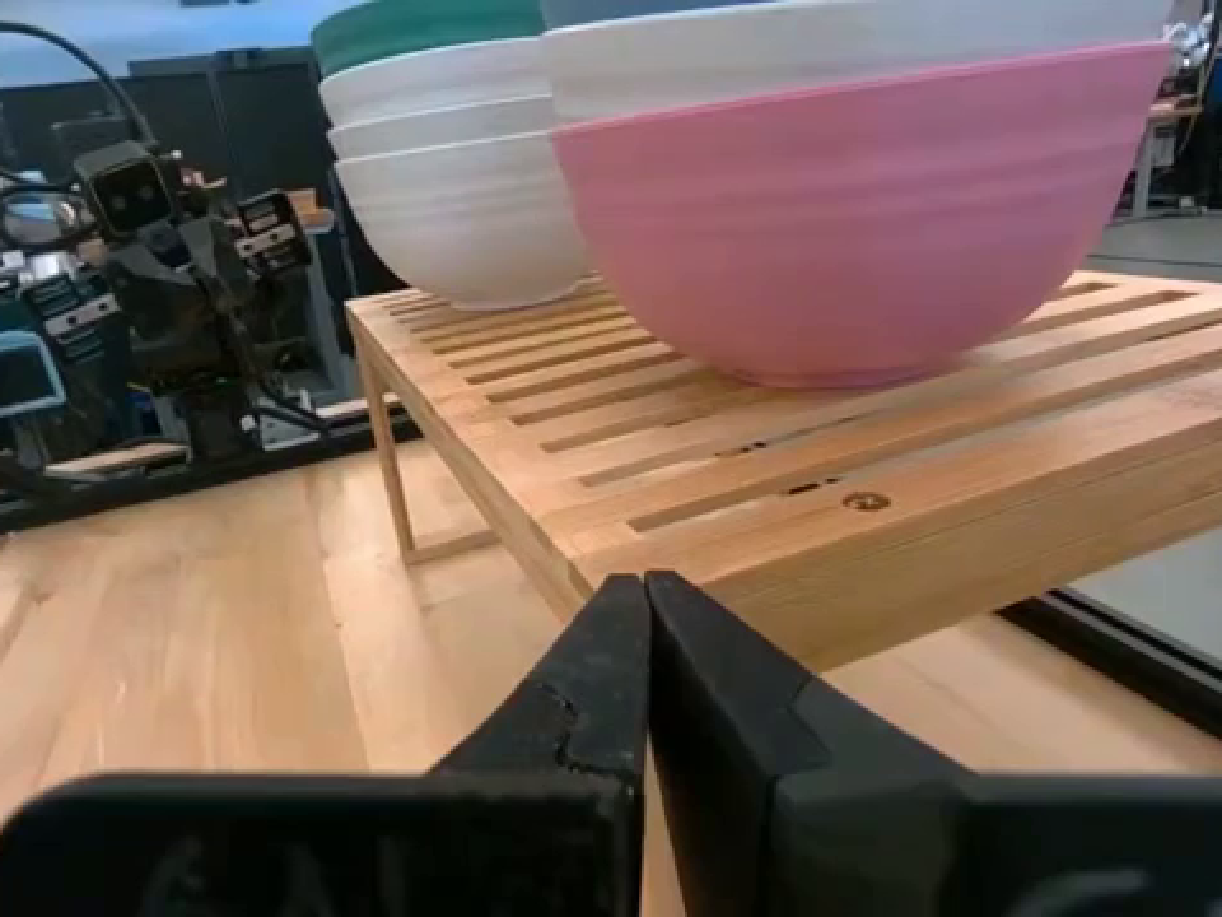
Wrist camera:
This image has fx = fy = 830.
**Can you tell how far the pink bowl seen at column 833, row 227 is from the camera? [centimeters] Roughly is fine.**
Close to 18 centimeters.

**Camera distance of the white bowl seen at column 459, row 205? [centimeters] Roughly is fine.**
Roughly 34 centimeters.

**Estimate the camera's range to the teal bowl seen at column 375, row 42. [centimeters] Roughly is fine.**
Around 33 centimeters.

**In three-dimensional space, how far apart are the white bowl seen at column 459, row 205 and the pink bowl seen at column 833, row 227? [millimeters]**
It's about 196 millimeters.

